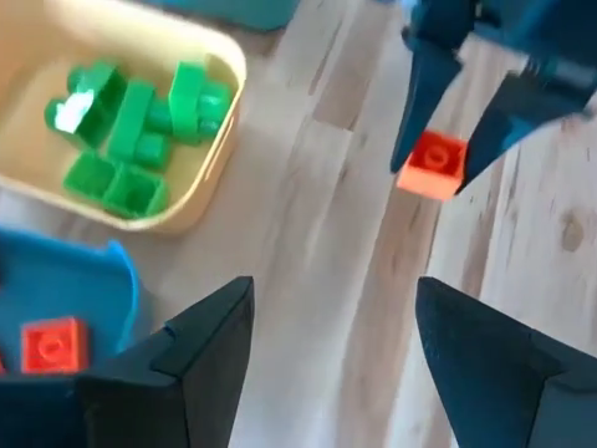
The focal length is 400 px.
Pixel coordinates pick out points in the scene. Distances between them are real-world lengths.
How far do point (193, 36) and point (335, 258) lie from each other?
188mm

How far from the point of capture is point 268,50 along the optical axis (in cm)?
36.8

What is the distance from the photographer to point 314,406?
10.89 inches

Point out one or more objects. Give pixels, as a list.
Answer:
- blue-grey bin [122,266]

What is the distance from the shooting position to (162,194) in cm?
28.1

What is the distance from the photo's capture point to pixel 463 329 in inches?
3.20

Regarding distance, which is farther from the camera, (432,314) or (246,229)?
(246,229)

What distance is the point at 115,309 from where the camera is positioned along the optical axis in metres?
0.287

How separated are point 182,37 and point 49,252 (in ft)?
0.571

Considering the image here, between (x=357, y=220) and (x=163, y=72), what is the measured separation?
19.5 centimetres

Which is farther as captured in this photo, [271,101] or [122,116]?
[271,101]

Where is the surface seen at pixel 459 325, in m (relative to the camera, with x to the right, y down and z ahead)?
(0.033, 0.021, 0.082)

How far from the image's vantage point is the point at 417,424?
27.5 centimetres

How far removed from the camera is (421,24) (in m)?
0.191

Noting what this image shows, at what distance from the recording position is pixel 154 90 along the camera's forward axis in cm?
31.1

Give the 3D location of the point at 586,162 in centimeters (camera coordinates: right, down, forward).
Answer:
(25.5, -5.5, 34.9)

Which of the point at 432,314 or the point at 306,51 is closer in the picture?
the point at 432,314

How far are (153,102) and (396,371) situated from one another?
0.270 m
